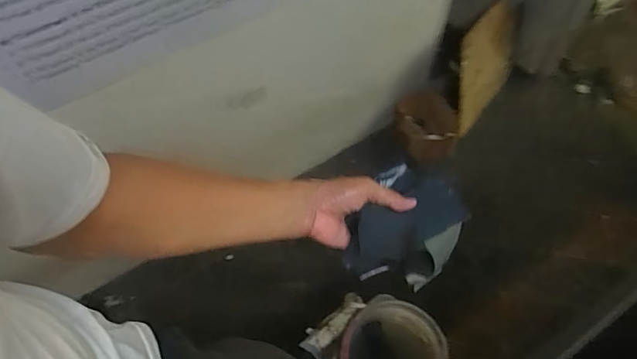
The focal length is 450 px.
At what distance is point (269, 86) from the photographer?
201.7 centimetres

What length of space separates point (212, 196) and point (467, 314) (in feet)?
6.427

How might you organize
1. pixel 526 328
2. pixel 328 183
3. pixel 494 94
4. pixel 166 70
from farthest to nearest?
pixel 494 94
pixel 526 328
pixel 166 70
pixel 328 183

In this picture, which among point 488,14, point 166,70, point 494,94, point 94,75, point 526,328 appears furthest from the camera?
point 494,94

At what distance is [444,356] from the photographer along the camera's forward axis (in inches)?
50.51

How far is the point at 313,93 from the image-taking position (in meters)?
2.222

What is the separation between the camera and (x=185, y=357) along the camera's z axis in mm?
1253

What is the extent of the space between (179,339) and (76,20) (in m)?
0.967

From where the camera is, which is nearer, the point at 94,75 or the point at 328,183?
the point at 328,183

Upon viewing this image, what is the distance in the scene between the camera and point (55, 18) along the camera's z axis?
1248 millimetres

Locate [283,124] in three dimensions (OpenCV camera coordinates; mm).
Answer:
(-166, -261, 2120)

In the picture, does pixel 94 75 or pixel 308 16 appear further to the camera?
pixel 308 16

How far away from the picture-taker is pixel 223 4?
5.066ft

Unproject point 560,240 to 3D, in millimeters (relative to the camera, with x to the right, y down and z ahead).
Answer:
(1283, 322, 2381)

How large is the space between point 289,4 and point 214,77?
0.445 metres

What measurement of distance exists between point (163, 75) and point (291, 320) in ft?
4.244

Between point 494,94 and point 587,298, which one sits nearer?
point 587,298

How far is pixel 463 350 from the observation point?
2025 millimetres

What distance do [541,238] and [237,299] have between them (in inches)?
64.42

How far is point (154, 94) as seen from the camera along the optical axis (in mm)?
1895

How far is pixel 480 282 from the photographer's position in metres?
2.225

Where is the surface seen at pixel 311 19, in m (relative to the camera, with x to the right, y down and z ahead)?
(-0.031, -0.664, 1.865)

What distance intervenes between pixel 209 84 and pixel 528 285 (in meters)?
1.791
